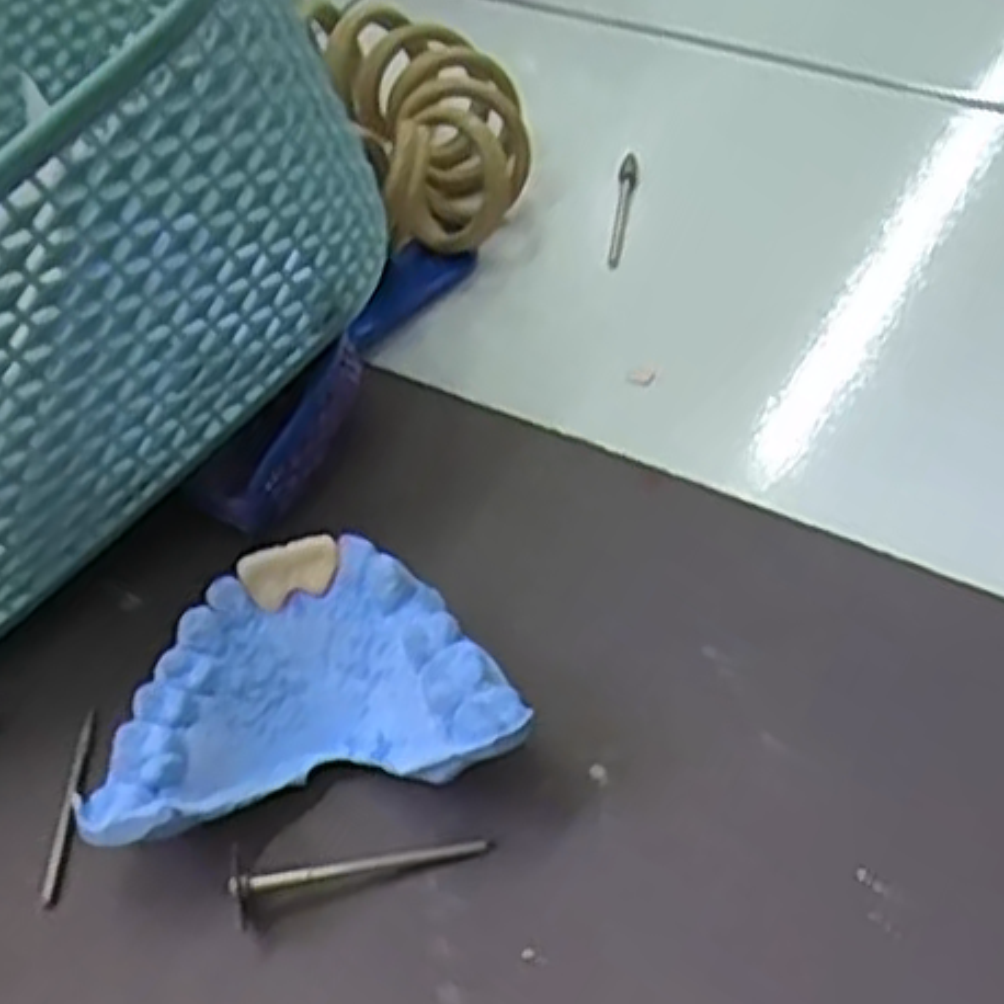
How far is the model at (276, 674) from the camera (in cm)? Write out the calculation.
Endpoints: (77, 812), (532, 721)
Physical size ≈ 8.6 cm
Size in pixels = √((532 - 77)² + (812 - 721)²) = 464 px
Focal length ≈ 1270 px
Depth = focal length · physical size / size in pixels = 1270 · 8.6 / 464 = 23.5 cm
